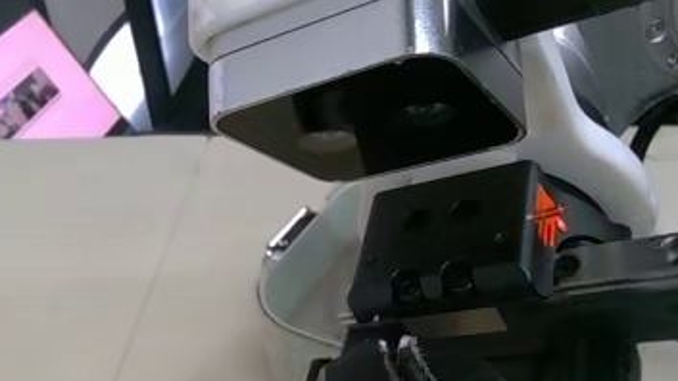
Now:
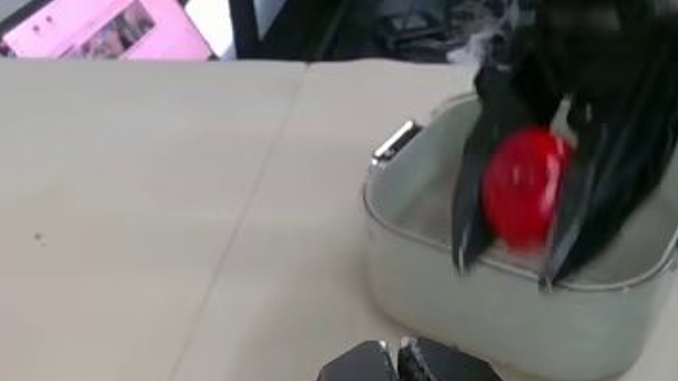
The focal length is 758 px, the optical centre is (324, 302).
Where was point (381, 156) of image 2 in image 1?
[275, 247]
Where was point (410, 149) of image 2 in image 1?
[303, 238]
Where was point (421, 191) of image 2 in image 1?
[318, 277]
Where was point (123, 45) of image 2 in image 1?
[26, 114]
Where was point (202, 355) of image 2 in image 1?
out of view
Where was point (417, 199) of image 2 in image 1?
[315, 286]
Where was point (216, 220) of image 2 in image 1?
[116, 311]
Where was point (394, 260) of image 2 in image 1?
[291, 358]
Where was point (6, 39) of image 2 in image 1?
out of view
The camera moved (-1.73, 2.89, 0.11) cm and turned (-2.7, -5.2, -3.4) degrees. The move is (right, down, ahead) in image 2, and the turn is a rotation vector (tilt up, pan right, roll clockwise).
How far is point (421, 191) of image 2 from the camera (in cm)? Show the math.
In image 1: (318, 277)
Lens distortion: small
With the camera's turn undone = (318, 277) rotated by (2.7, 5.2, 3.4) degrees = (390, 243)
Disparity in y = 243 − 191 = 52 px
Pixels from centre = 243 − 302 = -59 px
Depth = (focal length × move down − pixels from centre × move ahead) ÷ disparity = (758 × 2.89 − (-59) × 0.11) ÷ 52 = (2190.62 − (-6.49)) ÷ 52 = 2197.11 ÷ 52 = 42.3 cm
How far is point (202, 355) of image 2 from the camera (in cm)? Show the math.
In image 1: out of view, so can't triangulate
Depth ≈ 39.7 cm
